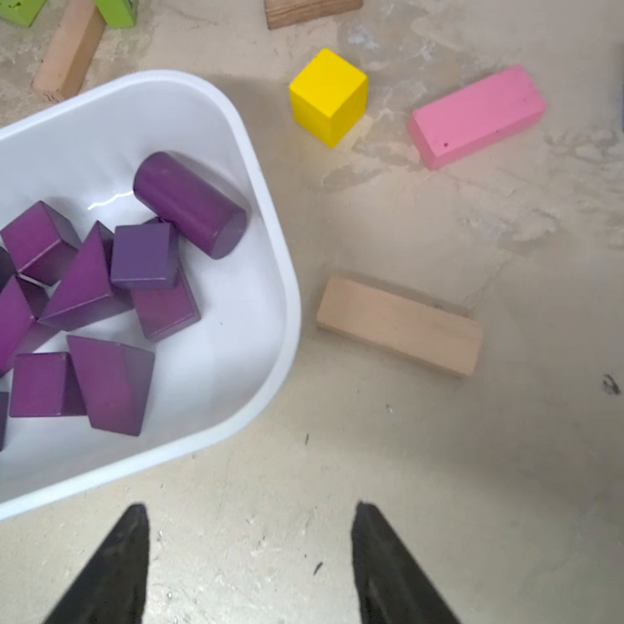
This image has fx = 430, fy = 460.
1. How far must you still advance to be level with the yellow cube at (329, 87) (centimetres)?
I'd say 19.1 cm.
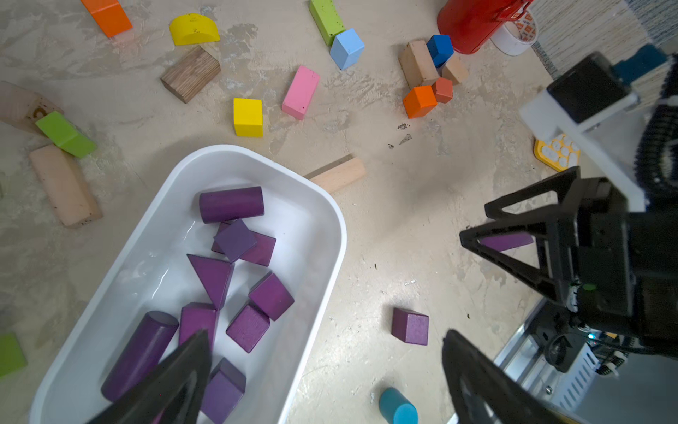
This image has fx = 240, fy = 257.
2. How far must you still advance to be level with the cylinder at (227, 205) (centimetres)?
I'd say 14.4 cm.
